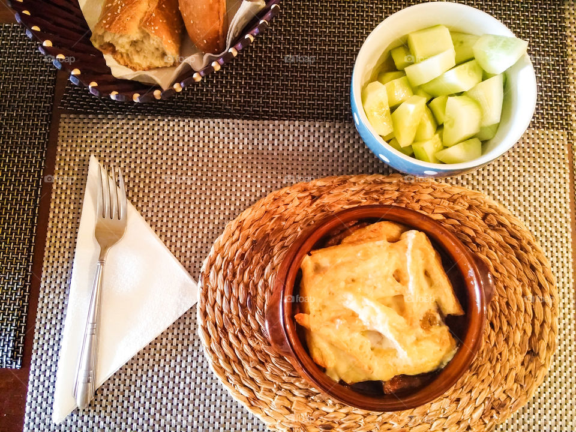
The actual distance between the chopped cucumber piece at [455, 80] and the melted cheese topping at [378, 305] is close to 18.0 centimetres.
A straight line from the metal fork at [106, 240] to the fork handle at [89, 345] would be 8.6 centimetres long.
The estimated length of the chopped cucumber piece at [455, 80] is 4.6 centimetres.
